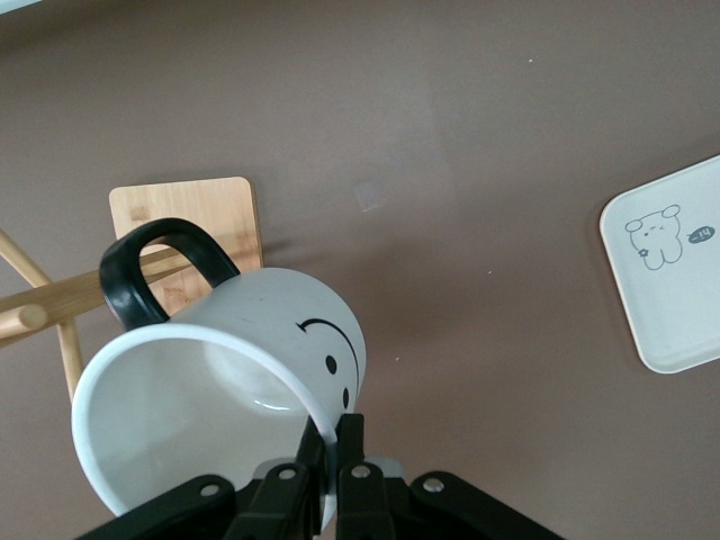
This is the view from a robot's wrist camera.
If you measured straight from pixel x=358, y=269 to the cup located at x=224, y=394 with a ruler, what would you get in centimeters? Reply in plain English.
Answer:
The real-world distance between pixel x=358, y=269 and the cup located at x=224, y=394 is approximately 29.7 cm.
What depth would a depth sensor at the camera report for the cup located at x=224, y=394 in centimeters? Reply in plain English.
Answer:
The z-distance from the camera to the cup located at x=224, y=394 is 21.5 cm.
Pixel x=331, y=379 is how far from the camera in centimeters? Reply in plain English.
Answer:
The distance from the camera to pixel x=331, y=379 is 15.0 cm.
Checking: how far is pixel x=687, y=178 from my camera right now in centimeters? Reply in plain English.
Answer:
Seen from the camera, pixel x=687, y=178 lies at a depth of 46.1 cm.
